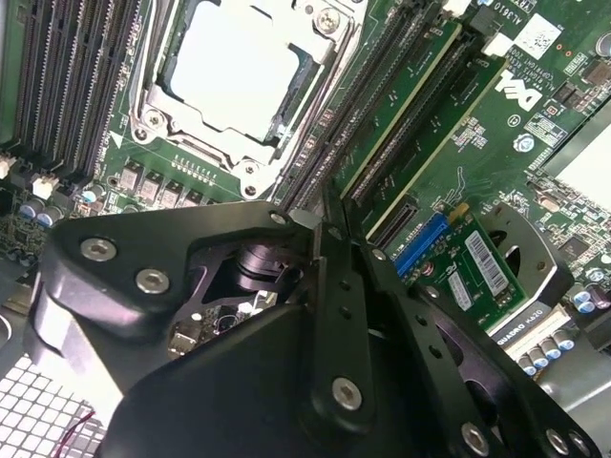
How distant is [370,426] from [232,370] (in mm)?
25

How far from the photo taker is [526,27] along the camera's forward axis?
0.139 m

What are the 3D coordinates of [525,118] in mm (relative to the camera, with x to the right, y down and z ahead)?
(93, -45, 157)

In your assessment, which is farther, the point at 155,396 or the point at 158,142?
the point at 158,142

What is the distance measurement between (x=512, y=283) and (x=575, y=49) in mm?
95

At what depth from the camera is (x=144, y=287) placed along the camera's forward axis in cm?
7.0

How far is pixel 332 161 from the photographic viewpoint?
0.172m

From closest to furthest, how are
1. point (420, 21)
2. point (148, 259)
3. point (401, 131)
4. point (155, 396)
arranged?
point (155, 396), point (148, 259), point (420, 21), point (401, 131)

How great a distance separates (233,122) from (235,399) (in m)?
0.124

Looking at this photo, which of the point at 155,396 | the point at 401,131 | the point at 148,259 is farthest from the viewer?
the point at 401,131

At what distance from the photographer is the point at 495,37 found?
0.409ft

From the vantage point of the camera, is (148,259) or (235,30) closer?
(148,259)

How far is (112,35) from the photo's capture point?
0.151 metres

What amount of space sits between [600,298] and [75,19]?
10.76 inches

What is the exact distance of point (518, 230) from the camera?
13.8 centimetres

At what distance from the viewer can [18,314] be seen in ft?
0.657

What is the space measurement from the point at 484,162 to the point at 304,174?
0.081 metres

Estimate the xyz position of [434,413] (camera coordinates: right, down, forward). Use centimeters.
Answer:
(2.4, 3.4, 6.9)

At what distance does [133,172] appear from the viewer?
0.579ft

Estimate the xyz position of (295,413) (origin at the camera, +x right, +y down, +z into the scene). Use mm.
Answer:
(-1, 32, 64)

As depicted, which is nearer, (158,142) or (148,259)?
(148,259)

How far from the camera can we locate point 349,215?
0.488ft
